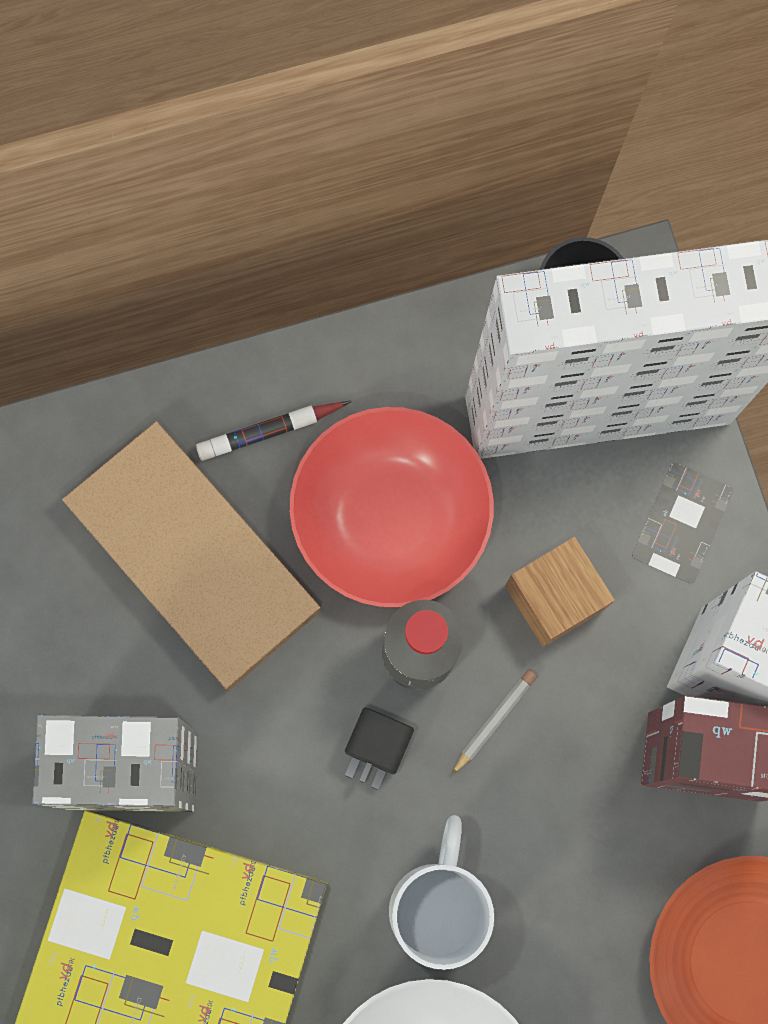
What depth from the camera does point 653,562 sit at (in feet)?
4.558

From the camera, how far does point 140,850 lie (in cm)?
128.0

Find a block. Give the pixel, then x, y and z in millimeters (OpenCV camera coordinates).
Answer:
(558, 592), at (133, 61, 1326)

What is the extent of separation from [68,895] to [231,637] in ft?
0.744

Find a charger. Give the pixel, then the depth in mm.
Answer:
[377, 745], 1324 mm

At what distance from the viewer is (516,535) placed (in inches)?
54.80

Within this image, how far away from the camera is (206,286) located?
159.8cm

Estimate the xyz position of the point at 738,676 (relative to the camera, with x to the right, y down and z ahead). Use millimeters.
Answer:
(244, 113, 1200)

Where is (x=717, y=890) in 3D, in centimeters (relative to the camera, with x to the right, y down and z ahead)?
(25.4, 28.9, 133.1)

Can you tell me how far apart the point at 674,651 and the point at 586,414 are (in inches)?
8.36

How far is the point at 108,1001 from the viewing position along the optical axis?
4.131 feet

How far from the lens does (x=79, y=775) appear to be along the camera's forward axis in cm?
118.8

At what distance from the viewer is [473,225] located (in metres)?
1.652

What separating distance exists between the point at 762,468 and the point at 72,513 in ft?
3.118

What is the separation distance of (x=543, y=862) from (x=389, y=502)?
30.5cm

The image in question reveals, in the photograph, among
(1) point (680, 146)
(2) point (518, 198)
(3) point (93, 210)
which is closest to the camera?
(3) point (93, 210)

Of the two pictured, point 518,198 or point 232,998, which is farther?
point 518,198

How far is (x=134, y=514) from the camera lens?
136.2 centimetres
